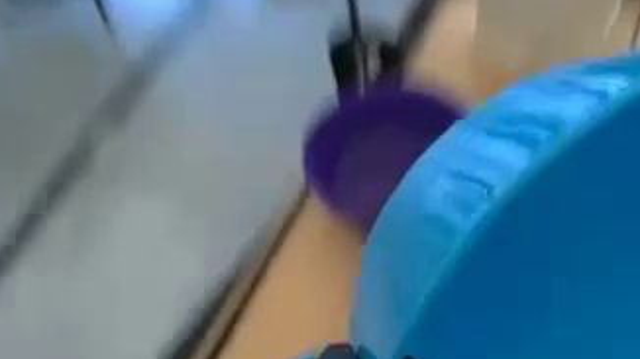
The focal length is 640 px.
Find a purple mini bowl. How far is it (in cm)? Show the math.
Position in the image: (379, 128)
Endpoints: (324, 199), (411, 91)
Span in pixels = √((411 − 324)² + (199 − 91)²) = 139 px
Real span ≈ 10.4 cm
Distance = focal length × real span ÷ span in pixels = 640 × 10.4 ÷ 139 = 47.9 cm
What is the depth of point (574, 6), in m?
0.485
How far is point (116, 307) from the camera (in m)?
1.644
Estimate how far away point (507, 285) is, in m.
0.136
